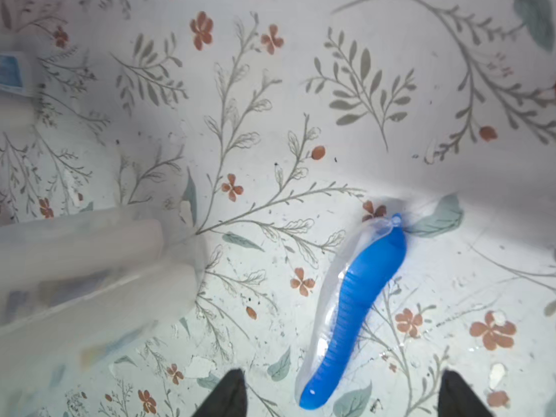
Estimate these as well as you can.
Q: So how far away from us is the point at (66, 104) in this picture (centimeters)? Number only.
A: 27.2
Q: Say the depth of the point at (305, 227). (in centimeters) Number only.
A: 17.4
Q: the depth at the point at (343, 242) (centimeters)? Number only.
A: 15.7
Q: Is the point at (64, 247) nearer the camera than the point at (340, 167) is? (Y/N)
A: N
